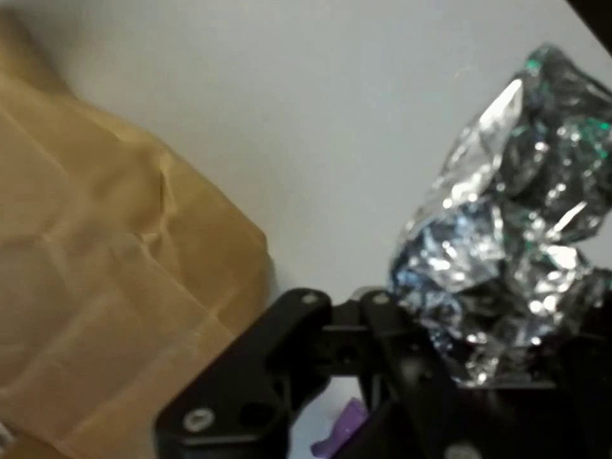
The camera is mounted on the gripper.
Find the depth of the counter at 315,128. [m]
Its depth is about 0.245 metres.
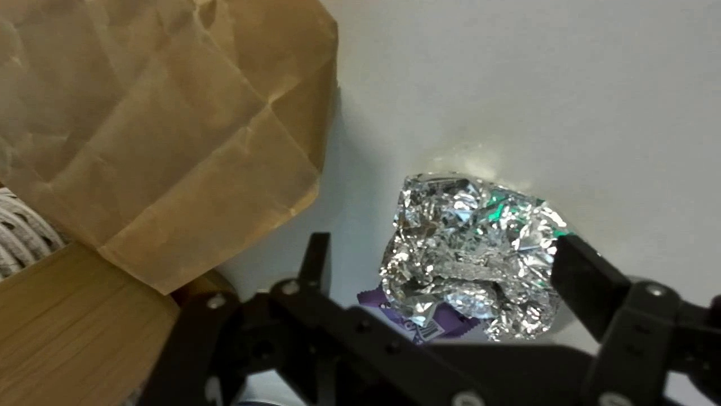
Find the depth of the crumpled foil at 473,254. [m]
Its depth is about 0.211 metres.
